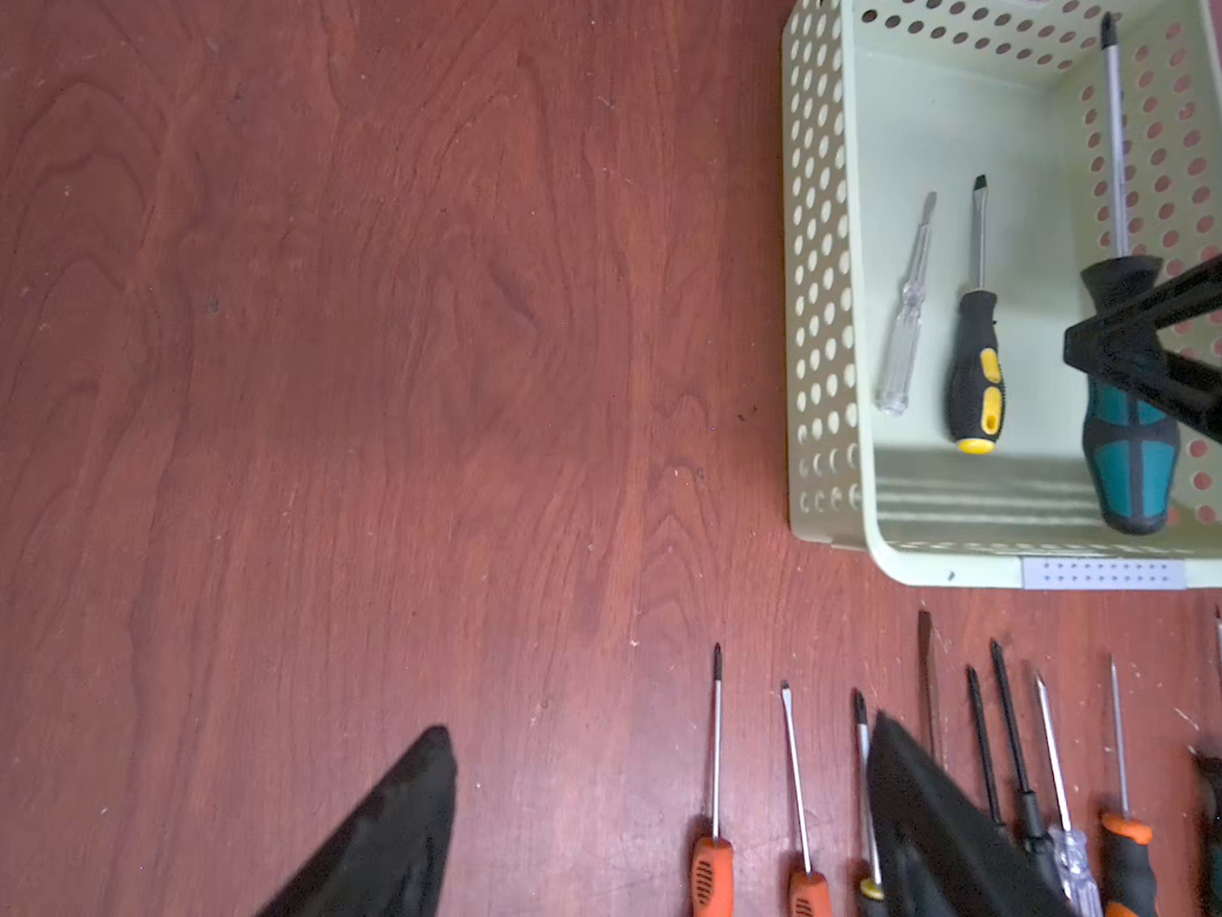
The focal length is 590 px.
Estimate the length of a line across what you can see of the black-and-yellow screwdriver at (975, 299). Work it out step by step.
Real span: about 15.9 cm
Edge pixels: (975, 181), (975, 454)
Span in pixels = 454 - 181 = 273 px
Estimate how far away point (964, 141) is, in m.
0.36
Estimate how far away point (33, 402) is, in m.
0.23
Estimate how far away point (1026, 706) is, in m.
0.30
